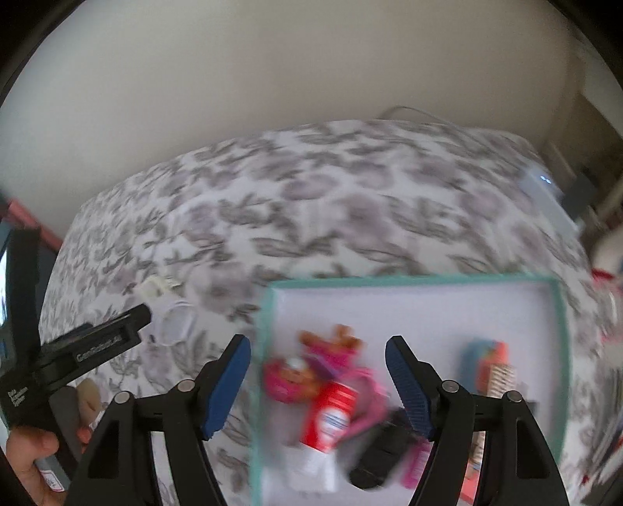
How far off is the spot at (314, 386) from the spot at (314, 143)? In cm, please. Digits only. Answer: 31.8
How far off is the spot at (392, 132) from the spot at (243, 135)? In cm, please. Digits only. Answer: 27.6
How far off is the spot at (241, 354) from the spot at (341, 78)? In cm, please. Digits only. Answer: 40.5
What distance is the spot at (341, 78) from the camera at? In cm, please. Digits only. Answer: 28.9
